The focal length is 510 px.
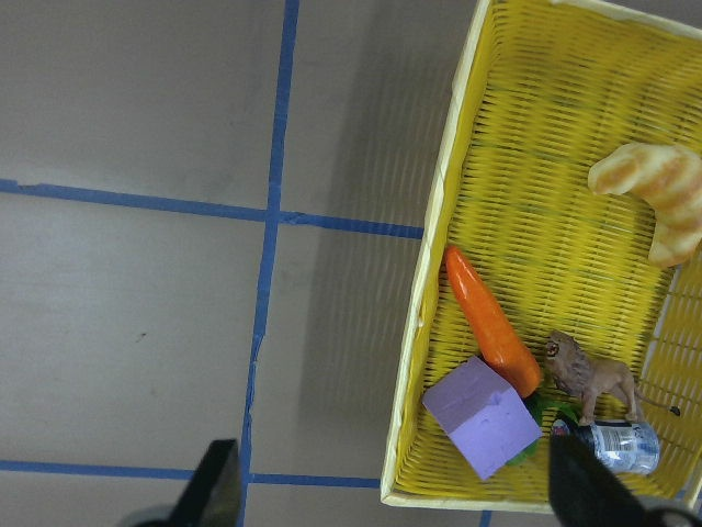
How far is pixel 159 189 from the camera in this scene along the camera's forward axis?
1.282ft

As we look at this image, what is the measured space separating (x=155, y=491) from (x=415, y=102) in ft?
1.31

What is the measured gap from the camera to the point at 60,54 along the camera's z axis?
1.186ft

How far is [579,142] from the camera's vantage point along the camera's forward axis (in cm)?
41.3

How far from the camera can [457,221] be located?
0.42m

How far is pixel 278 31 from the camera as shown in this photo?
373 millimetres

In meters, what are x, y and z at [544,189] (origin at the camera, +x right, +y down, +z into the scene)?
(0.158, -0.063, 0.420)

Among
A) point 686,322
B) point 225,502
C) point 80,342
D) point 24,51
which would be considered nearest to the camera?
point 225,502

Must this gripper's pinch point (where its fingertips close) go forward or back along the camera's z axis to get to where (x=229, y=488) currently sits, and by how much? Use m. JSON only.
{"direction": "back", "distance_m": 0.027}

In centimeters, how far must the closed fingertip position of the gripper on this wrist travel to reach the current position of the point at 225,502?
5.4

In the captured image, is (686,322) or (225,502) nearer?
(225,502)

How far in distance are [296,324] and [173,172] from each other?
0.509 ft

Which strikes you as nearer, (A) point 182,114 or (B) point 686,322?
(A) point 182,114

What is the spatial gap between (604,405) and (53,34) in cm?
54.9

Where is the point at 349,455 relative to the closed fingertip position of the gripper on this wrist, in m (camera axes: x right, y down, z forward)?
(-0.015, 0.115, 0.303)

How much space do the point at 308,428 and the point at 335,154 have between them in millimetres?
240

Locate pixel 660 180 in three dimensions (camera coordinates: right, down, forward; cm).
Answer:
(23.7, -6.5, 39.1)

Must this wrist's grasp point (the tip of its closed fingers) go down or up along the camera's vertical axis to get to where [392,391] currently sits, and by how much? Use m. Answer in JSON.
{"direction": "down", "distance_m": 0.054}

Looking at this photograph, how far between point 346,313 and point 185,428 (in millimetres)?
171

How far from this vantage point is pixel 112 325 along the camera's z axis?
41.2cm

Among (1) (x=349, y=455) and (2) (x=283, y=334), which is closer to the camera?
(2) (x=283, y=334)

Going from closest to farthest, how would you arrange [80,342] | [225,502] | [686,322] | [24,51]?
1. [225,502]
2. [24,51]
3. [80,342]
4. [686,322]

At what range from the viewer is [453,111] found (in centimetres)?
33.7

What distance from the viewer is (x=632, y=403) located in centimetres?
43.9

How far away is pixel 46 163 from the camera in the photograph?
1.239ft

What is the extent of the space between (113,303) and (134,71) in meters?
0.18

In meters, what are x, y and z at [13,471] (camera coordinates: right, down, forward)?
(-0.290, 0.177, 0.433)
